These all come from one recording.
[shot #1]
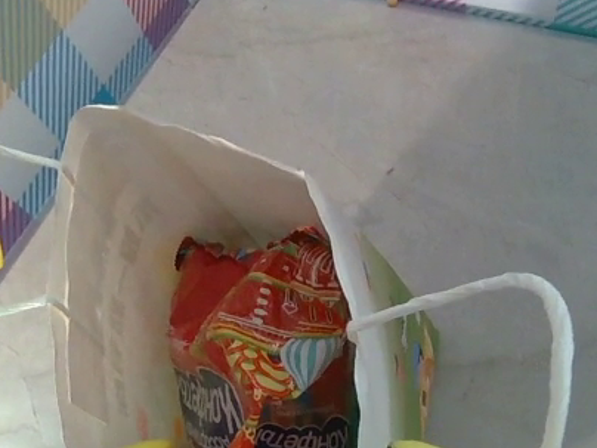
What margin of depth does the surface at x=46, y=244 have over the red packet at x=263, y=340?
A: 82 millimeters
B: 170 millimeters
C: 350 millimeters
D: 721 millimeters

C

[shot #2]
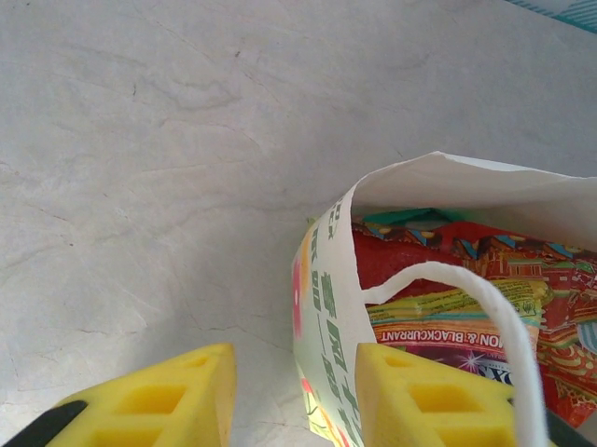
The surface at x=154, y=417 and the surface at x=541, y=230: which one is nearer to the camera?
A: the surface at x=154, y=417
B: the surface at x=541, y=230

A

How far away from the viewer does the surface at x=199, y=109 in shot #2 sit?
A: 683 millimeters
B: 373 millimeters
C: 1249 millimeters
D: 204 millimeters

B

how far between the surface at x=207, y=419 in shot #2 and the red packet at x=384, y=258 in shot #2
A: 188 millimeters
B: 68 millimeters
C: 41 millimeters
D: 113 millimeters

A

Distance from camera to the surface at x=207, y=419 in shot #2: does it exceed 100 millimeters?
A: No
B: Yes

A

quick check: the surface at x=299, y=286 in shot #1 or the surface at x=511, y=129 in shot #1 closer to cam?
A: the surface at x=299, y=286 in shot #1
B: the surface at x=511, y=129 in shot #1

A

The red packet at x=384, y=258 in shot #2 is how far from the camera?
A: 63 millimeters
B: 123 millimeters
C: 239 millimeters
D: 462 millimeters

C

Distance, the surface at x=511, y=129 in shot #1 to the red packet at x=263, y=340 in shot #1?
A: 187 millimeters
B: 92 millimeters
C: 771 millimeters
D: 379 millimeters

D

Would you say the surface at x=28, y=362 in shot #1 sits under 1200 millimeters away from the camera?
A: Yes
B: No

A

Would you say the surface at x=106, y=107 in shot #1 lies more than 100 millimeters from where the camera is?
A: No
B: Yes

B

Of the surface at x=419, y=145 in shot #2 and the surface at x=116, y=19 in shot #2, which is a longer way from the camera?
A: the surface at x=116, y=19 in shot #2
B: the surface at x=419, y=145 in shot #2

B

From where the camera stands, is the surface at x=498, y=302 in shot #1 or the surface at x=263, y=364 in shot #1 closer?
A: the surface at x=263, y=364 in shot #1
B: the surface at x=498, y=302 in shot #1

A

